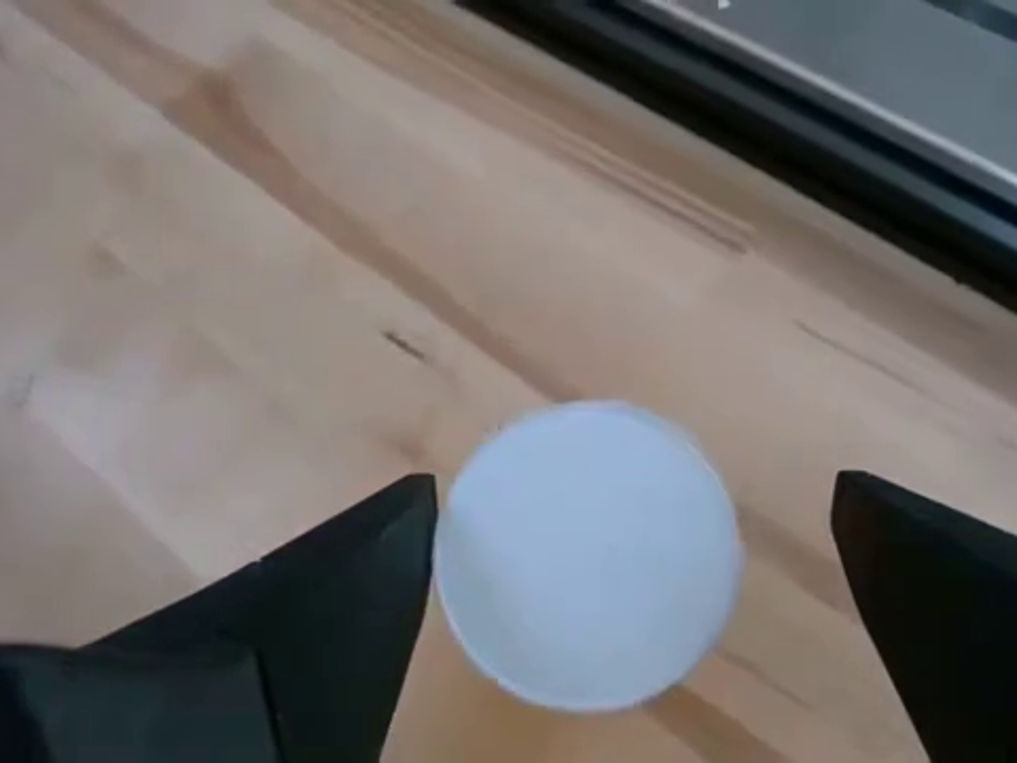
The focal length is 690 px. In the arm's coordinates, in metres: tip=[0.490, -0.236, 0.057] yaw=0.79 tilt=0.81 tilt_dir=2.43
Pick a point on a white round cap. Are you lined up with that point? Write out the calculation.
White round cap: at (587, 547)
Spot straight below the gripper: (646, 498)
Error right in the image ≈ -0.009 m
Error up in the image ≈ -0.009 m
Image right, in the arm's axes = (cos(yaw), sin(yaw)) = (cos(0.79), sin(0.79)) = (0.704, 0.710)
Image up, in the arm's axes = (-sin(yaw), cos(yaw)) = (-0.710, 0.704)
Move = error right × image right + error up × image up = -0.009 × (0.704, 0.710) + (-0.009) × (-0.710, 0.704) = (0.000, -0.013) m
Target = tip + move = (0.490, -0.236) + (0.000, -0.013) = (0.490, -0.249) m
Distance to move = √(0.000² + (-0.013)²) = 0.013 m
Lined up (within 0.02 m)? 0.013 < 0.02, so yes
